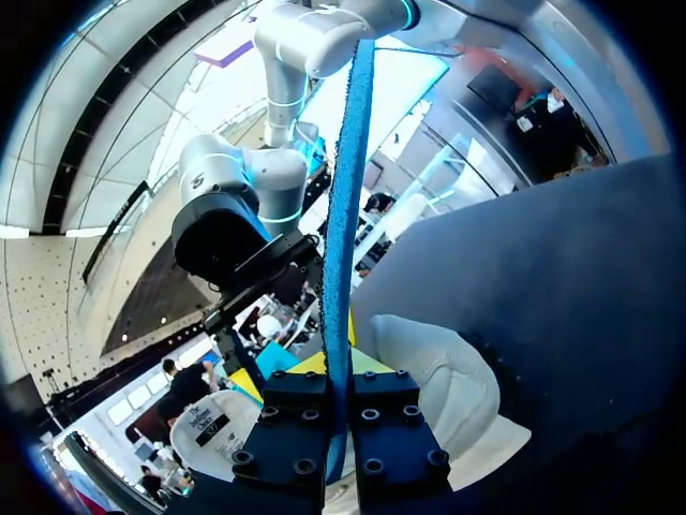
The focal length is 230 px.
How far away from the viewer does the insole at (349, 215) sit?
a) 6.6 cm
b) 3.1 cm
a
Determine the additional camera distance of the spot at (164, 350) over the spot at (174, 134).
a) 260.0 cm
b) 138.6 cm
b
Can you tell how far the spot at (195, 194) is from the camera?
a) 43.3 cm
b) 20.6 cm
b
